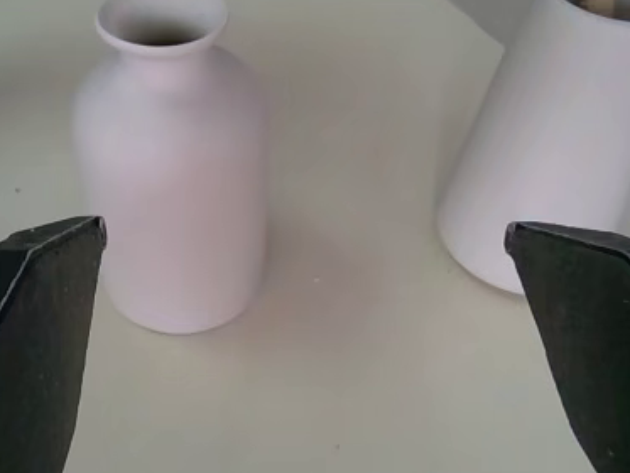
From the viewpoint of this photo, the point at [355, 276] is 326 millimeters away.
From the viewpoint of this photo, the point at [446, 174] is 380 millimeters away.
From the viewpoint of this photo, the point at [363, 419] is 278 millimeters away.
